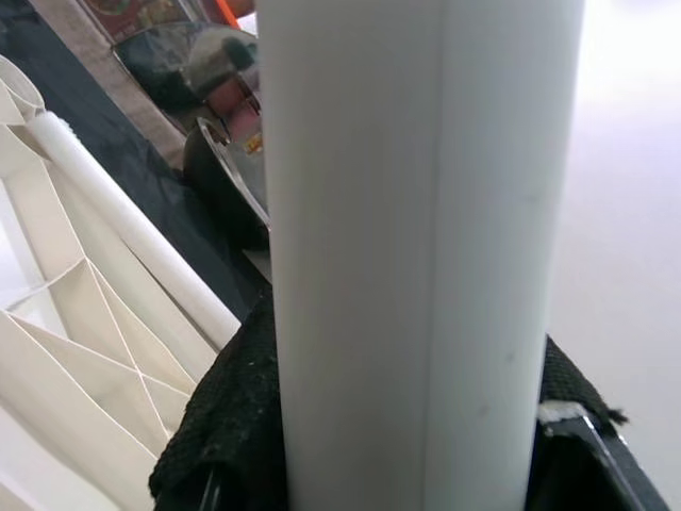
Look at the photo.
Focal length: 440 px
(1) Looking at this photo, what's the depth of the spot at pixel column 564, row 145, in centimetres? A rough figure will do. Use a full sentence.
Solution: Looking through the camera, the spot at pixel column 564, row 145 is about 6 cm away.
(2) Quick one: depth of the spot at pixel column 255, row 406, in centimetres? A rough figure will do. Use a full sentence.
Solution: Looking through the camera, the spot at pixel column 255, row 406 is about 6 cm away.
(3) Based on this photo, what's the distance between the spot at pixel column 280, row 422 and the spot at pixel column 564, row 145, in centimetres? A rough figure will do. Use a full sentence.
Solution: The spot at pixel column 280, row 422 and the spot at pixel column 564, row 145 sit about 5 cm from each other.
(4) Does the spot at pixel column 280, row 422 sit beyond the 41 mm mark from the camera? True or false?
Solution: True
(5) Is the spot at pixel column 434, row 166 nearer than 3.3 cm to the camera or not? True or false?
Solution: False
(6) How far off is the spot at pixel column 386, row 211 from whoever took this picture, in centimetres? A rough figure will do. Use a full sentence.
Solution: The estimated depth of the spot at pixel column 386, row 211 from the camera is 5 cm.
